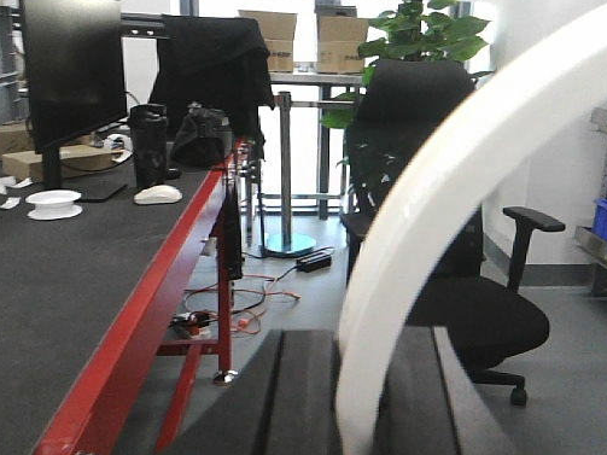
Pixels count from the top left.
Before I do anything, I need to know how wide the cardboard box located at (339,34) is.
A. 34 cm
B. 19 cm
B. 19 cm
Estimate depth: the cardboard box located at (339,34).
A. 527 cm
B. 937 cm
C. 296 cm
C. 296 cm
